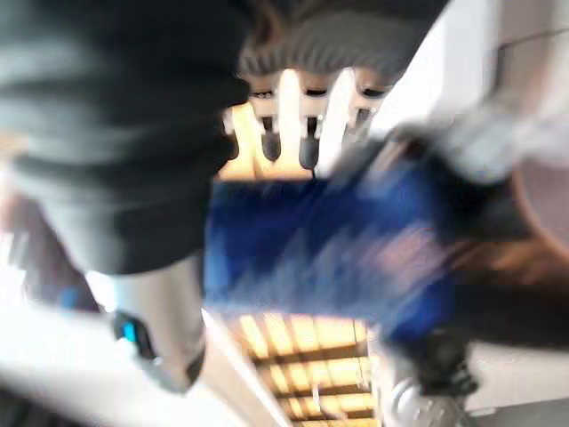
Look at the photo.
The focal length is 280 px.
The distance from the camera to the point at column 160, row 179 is 5.3 centimeters.
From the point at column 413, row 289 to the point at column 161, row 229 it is 11.6 centimeters.
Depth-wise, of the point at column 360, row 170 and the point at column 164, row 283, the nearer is the point at column 164, row 283.
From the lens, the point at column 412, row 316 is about 13.3 centimeters away.
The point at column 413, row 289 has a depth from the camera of 12.9 centimeters.
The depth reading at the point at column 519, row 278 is 24.1 centimeters.
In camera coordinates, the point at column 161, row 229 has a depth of 6.1 centimeters.
